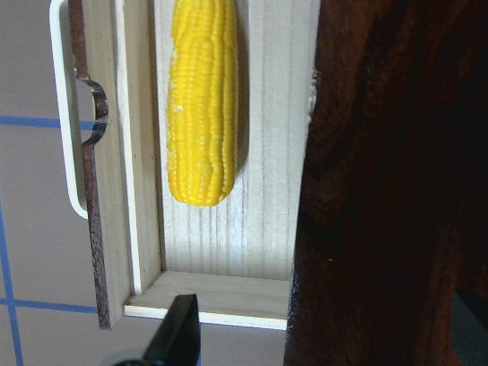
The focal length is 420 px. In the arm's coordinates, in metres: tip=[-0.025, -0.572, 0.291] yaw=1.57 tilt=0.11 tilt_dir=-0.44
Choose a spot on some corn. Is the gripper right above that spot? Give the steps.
Corn: at (202, 96)
Spot straight below the gripper: (318, 218)
Error right in the image ≈ -0.075 m
Error up in the image ≈ 0.070 m
Image right, in the arm's axes = (cos(yaw), sin(yaw)) = (cos(1.57), sin(1.57)) = (0.001, 1.000)
Image up, in the arm's axes = (-sin(yaw), cos(yaw)) = (-1.000, 0.001)
Move = error right * image right + error up * image up = -0.075 * (0.001, 1.000) + 0.070 * (-1.000, 0.001) = (-0.070, -0.075) m
Target = tip + move = (-0.025, -0.572) + (-0.070, -0.075) = (-0.095, -0.647) m
Length of the move = sqrt((-0.070)^2 + (-0.075)^2) = 0.103 m
Lined up (within 0.02 m)? 0.103 >= 0.02, so no
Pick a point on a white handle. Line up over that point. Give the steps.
White handle: at (63, 56)
Spot straight below the gripper: (318, 218)
Error right in the image ≈ -0.173 m
Error up in the image ≈ 0.098 m
Image right, in the arm's axes = (cos(yaw), sin(yaw)) = (cos(1.57), sin(1.57)) = (0.001, 1.000)
Image up, in the arm's axes = (-sin(yaw), cos(yaw)) = (-1.000, 0.001)
Move = error right * image right + error up * image up = -0.173 * (0.001, 1.000) + 0.098 * (-1.000, 0.001) = (-0.098, -0.173) m
Target = tip + move = (-0.025, -0.572) + (-0.098, -0.173) = (-0.123, -0.745) m
Length of the move = sqrt((-0.098)^2 + (-0.173)^2) = 0.199 m
Already lined up (within 0.02 m)? 0.199 >= 0.02, so no
